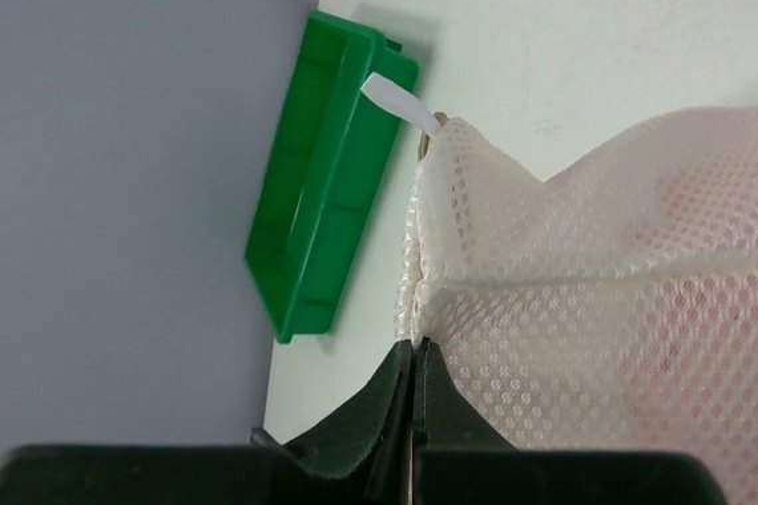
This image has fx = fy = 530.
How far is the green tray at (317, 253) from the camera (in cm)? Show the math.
Real span ≈ 36.5 cm
Edge pixels: (275, 336), (368, 28)
Span in the image = √((368 − 275)² + (336 − 28)²) = 322 px
Depth = focal length × real span / span in the image = 530 × 36.5 / 322 = 60.1 cm
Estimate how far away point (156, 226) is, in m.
0.770
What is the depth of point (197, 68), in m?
0.787
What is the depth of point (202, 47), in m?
0.790
